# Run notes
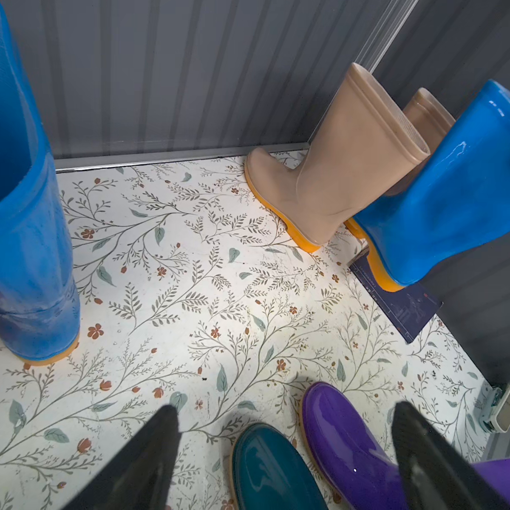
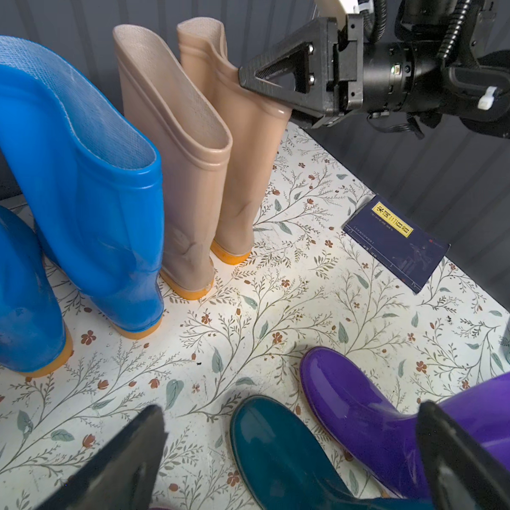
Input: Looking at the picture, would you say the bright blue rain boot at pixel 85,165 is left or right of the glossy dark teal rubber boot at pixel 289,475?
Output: left
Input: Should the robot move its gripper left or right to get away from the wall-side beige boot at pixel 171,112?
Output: right
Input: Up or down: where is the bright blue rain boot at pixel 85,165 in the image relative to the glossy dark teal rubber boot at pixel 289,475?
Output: up
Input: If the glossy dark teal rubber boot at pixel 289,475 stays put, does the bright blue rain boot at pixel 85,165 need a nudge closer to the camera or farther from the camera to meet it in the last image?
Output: farther
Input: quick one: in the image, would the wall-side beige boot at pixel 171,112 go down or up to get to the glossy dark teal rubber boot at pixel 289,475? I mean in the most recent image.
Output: down
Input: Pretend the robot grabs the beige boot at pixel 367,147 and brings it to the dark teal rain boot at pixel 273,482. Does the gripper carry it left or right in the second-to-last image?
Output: left
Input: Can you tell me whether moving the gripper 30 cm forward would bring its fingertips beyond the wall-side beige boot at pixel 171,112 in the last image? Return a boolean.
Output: true
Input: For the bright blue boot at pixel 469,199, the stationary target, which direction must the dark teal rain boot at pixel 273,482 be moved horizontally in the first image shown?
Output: right
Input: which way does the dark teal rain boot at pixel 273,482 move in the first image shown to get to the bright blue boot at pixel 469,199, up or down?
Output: up
